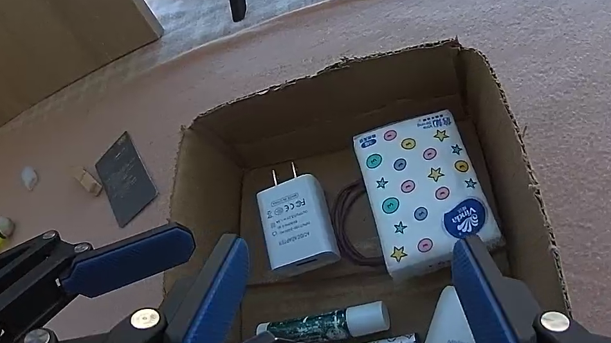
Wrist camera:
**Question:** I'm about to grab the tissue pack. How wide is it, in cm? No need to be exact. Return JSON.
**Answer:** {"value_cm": 5}

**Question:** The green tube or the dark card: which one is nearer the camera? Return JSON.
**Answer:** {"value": "green tube"}

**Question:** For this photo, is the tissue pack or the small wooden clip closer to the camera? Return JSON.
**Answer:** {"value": "tissue pack"}

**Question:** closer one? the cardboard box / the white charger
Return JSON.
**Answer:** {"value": "cardboard box"}

